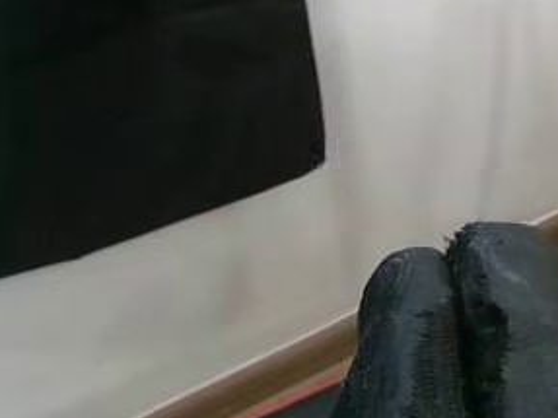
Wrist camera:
[request] Say whether the surface at (x=432, y=310) sits closer to the lens than the surface at (x=442, y=172) does. (Y/N)
[reply] Y
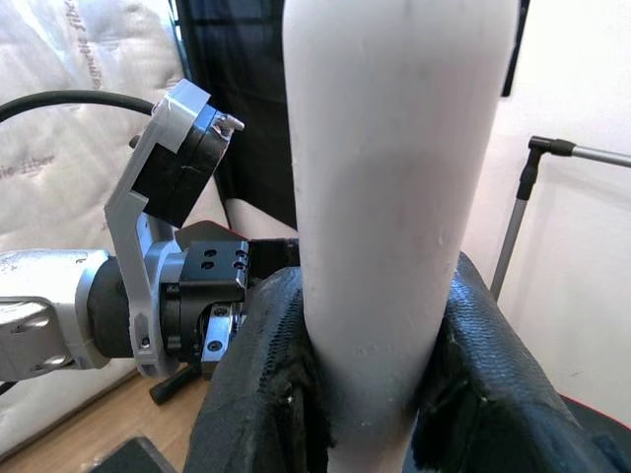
[request] Say whether the surface at (x=4, y=370) sits closer to the lens than the surface at (x=324, y=412) does. (Y/N)
[reply] N
